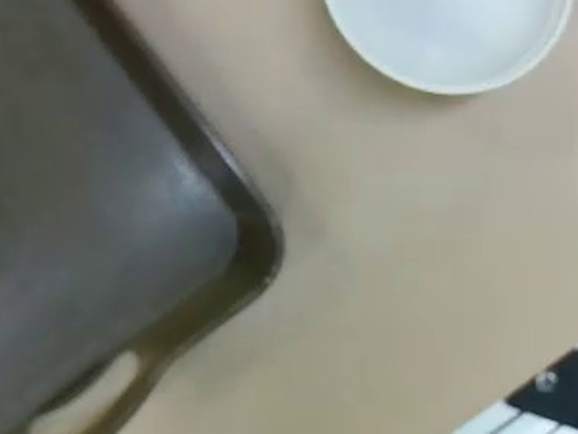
- What is the distance between pixel column 467, row 346 and pixel column 87, row 131, measured point to point in cm? Return JSON.
- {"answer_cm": 21.8}
- From the camera, how far is pixel column 244, row 237 in cm? Return JSON.
- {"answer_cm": 33.0}
- From the camera, how far is pixel column 160, row 48 in cm? Return JSON.
- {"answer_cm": 32.3}
- depth from camera for pixel column 375, row 423
Answer in cm. Return JSON.
- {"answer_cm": 35.4}
- For the log: distance between pixel column 354, row 62 and pixel column 244, row 237 in cm? Return JSON.
- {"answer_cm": 9.7}
- how far between pixel column 254, row 417 and pixel column 375, row 423
Answer in cm. Return JSON.
- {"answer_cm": 6.4}
